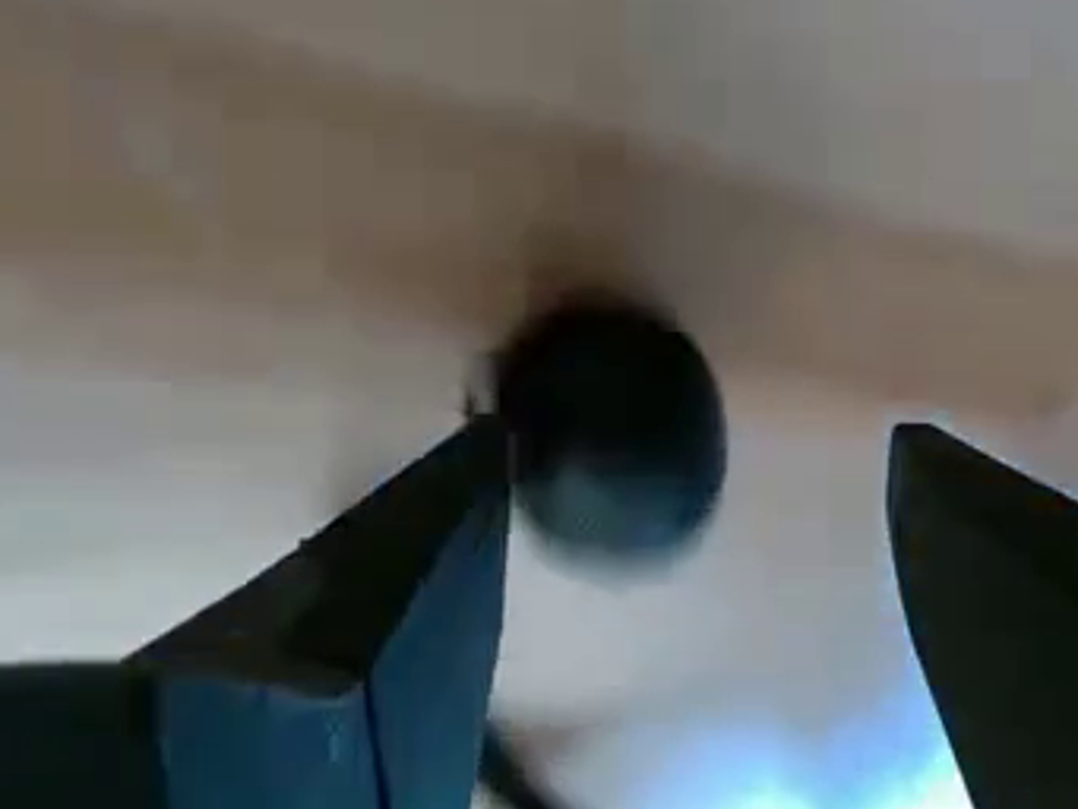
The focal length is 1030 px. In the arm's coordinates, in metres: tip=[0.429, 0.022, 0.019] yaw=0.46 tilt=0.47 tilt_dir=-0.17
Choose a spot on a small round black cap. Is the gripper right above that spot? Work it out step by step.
Small round black cap: at (611, 428)
Where the gripper would land: (673, 395)
Gap right in the image ≈ -0.008 m
Gap up in the image ≈ -0.001 m
Image right, in the arm's axes = (cos(yaw), sin(yaw)) = (cos(0.46), sin(0.46)) = (0.896, 0.444)
Image up, in the arm's axes = (-sin(yaw), cos(yaw)) = (-0.444, 0.896)
Move = gap right × image right + gap up × image up = -0.008 × (0.896, 0.444) + (-0.001) × (-0.444, 0.896) = (-0.007, -0.004) m
Goal = tip + move = (0.429, 0.022) + (-0.007, -0.004) = (0.422, 0.018) m
Length of the move = √((-0.007)² + (-0.004)²) = 0.008 m
Lined up (within 0.02 m)? 0.008 < 0.02, so yes
